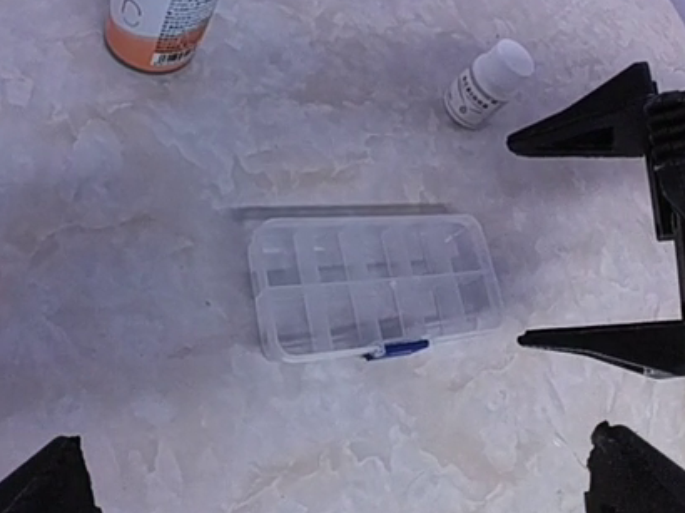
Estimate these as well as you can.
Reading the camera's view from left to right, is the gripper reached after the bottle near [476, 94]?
No.
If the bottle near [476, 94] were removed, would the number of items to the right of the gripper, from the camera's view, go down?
Yes.
